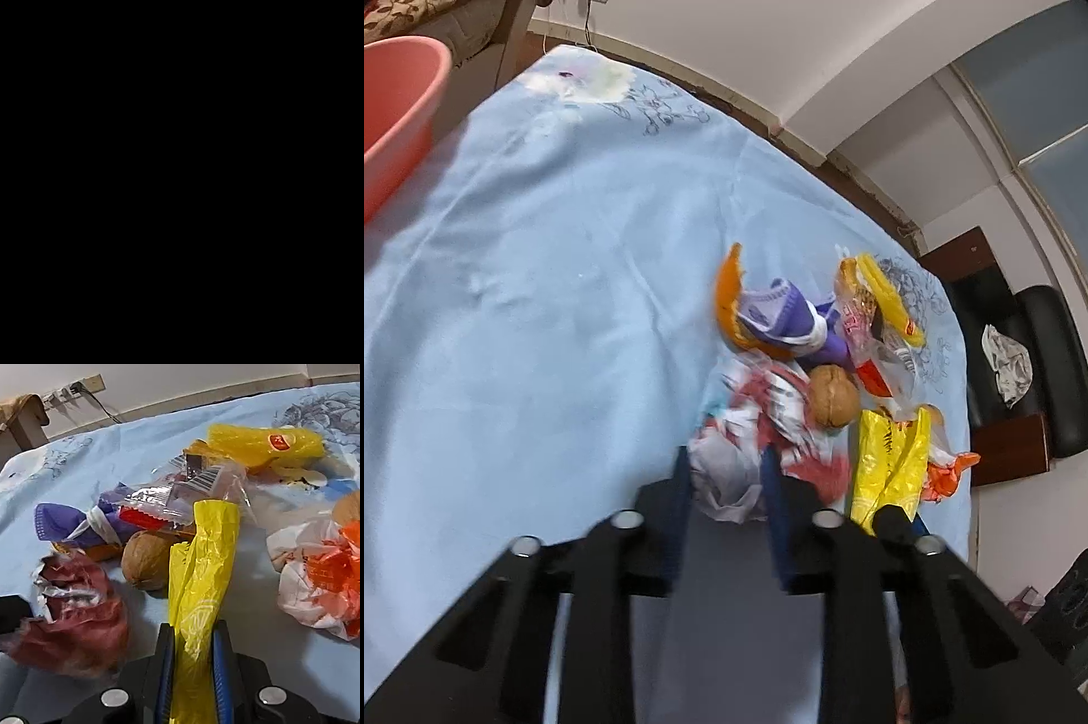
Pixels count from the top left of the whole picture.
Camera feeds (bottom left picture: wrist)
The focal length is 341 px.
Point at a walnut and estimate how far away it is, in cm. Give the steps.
Pixel: (147, 562)
Endpoints: (141, 589), (149, 533)
Span in pixels = sqrt((149 - 141)^2 + (589 - 533)^2) = 57 px
Physical span ≈ 3.1 cm
Depth = focal length * physical span / span in pixels = 341 * 3.1 / 57 = 18.5 cm
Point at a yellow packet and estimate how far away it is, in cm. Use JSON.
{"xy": [264, 444], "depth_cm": 21.2}
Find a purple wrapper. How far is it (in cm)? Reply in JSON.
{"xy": [69, 520], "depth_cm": 19.6}
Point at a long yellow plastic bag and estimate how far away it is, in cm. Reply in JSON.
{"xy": [202, 571], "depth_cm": 12.8}
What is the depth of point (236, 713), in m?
0.071
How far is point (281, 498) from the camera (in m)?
0.218
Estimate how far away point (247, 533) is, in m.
0.202
